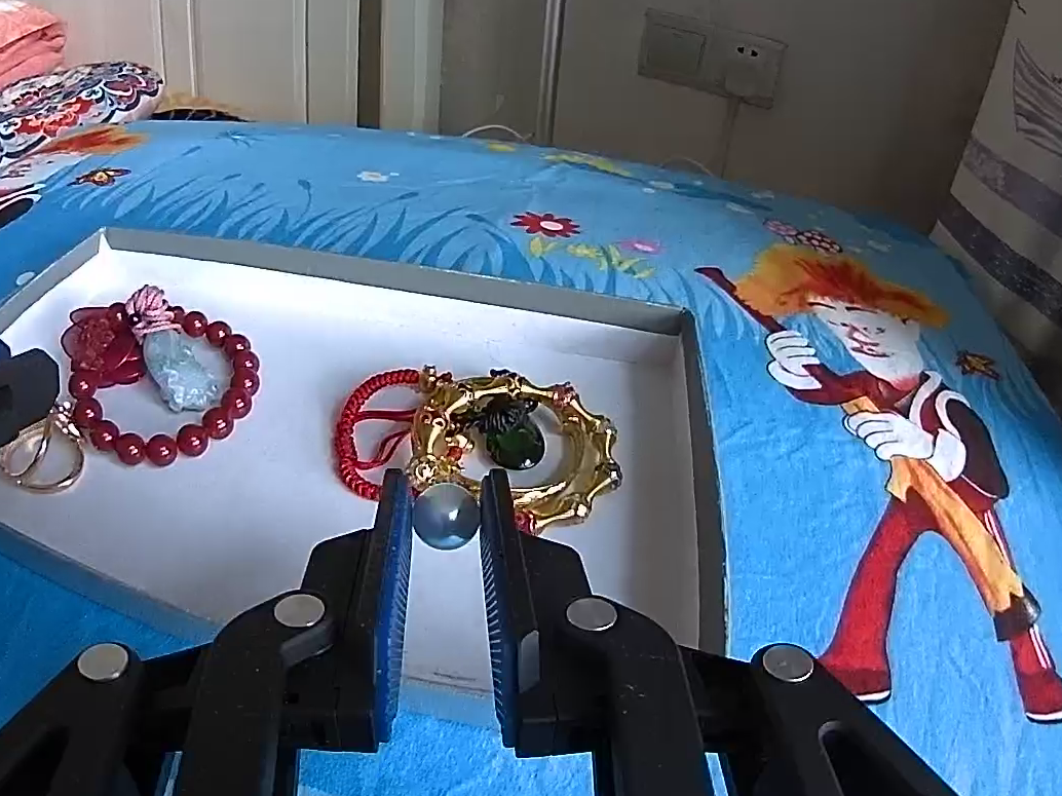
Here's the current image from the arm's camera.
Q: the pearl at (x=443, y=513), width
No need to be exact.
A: The pearl at (x=443, y=513) measures 14 mm across.
